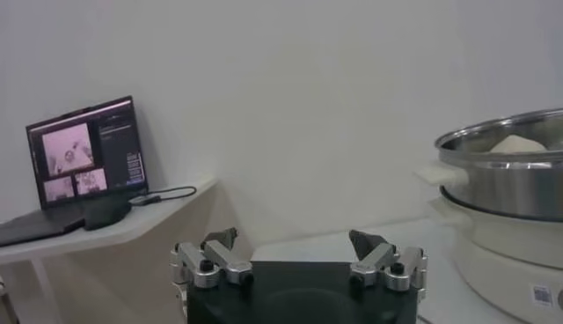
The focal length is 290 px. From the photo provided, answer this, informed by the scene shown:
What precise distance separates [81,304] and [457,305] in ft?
3.48

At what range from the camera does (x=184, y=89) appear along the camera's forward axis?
0.74m

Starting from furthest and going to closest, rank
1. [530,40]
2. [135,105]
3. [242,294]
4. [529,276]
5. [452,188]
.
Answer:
[135,105] → [530,40] → [452,188] → [529,276] → [242,294]

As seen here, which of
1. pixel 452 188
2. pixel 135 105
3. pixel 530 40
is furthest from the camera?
pixel 135 105

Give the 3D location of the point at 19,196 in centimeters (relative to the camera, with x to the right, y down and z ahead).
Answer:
(-81.5, 10.4, 88.8)

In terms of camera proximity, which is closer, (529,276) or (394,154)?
(529,276)

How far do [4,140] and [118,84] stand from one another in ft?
1.40

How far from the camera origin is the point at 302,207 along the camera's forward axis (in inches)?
29.18

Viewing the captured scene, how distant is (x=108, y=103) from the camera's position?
0.77 metres

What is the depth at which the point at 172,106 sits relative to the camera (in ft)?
2.48

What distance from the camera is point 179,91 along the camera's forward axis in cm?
74.8

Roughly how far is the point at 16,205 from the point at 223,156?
0.70 metres

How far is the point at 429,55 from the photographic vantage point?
637 millimetres

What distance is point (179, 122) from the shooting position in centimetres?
76.2

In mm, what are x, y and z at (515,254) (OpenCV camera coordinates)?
(276, 108, 339)

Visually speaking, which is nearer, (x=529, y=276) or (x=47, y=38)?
(x=529, y=276)

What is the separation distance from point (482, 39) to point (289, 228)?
24.20 inches

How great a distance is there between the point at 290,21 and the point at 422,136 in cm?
40.5

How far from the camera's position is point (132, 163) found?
2.507ft

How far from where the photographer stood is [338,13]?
65.3 cm

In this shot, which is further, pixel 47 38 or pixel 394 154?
pixel 47 38

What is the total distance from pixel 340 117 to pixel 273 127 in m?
0.17

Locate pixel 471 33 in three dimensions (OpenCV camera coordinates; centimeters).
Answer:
(40.7, -27.9, 61.6)
